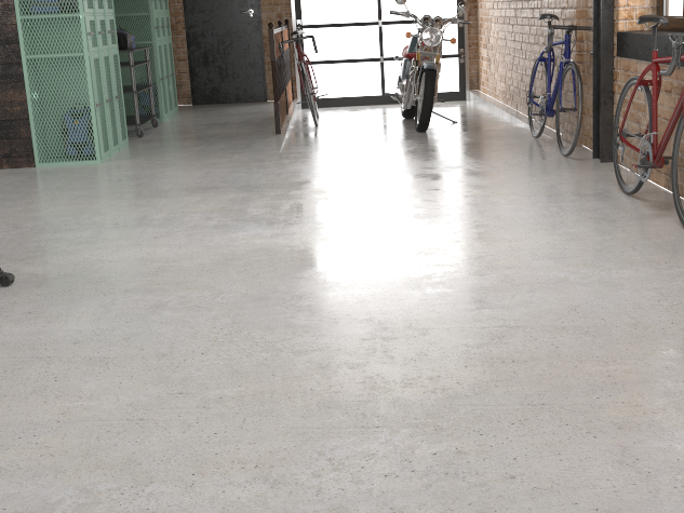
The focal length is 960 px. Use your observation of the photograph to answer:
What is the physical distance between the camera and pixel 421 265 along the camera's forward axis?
170 inches

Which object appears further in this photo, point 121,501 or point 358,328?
point 358,328

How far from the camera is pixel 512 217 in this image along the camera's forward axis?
5171 millimetres

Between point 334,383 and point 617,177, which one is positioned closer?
point 334,383

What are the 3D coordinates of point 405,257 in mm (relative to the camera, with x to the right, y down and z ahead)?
(300, 5, 4478)

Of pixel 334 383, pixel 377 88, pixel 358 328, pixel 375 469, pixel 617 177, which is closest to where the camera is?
pixel 375 469

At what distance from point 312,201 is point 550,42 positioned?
227 centimetres

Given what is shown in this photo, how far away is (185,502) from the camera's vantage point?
7.72 ft

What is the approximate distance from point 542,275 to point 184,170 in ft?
13.2

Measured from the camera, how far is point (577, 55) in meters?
7.34

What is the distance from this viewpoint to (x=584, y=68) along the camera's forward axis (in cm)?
733

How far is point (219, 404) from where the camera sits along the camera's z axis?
2926 mm

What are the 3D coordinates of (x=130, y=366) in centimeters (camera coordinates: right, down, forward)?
(-71, 37, 329)

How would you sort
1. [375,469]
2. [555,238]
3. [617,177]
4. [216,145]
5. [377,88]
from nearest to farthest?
[375,469]
[555,238]
[617,177]
[216,145]
[377,88]

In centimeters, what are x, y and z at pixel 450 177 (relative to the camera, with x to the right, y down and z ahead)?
(74, -54, 647)

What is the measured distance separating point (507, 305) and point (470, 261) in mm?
670

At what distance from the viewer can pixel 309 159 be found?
7.62 meters

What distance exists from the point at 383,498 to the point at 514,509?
0.32 m

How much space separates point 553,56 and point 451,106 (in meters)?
4.30

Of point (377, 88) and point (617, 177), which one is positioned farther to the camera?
point (377, 88)

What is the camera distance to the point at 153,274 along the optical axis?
4.44 meters

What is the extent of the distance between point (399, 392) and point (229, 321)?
1.00 m

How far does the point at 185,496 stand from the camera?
7.83ft
